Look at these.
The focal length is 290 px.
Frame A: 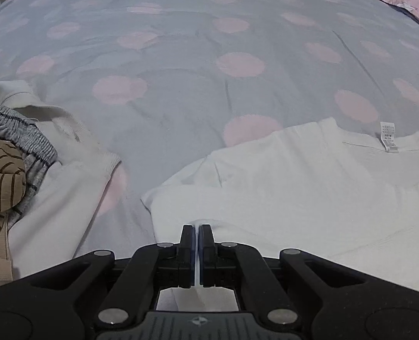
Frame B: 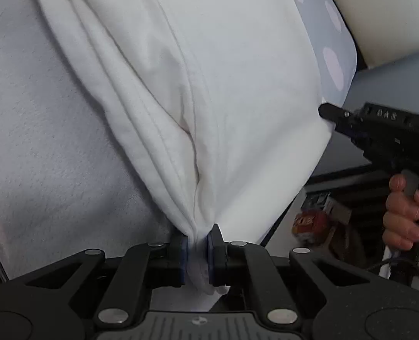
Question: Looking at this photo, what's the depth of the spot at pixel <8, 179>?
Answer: Maybe 4.2 in.

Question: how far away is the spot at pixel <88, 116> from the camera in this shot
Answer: Depth: 5.5 in.

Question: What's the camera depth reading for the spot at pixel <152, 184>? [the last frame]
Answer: About 5.4 in.

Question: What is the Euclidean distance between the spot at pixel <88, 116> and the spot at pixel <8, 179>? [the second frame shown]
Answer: I'd say 2.1 in.

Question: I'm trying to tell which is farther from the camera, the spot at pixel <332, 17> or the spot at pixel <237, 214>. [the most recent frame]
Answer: The spot at pixel <332, 17> is further away.

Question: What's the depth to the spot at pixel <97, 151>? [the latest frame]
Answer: Looks like 5.5 in.

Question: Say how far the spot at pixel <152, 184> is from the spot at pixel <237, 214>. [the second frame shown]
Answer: I get 2.6 in.

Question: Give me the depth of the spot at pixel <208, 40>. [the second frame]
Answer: The camera is 7.2 in from the spot at pixel <208, 40>.

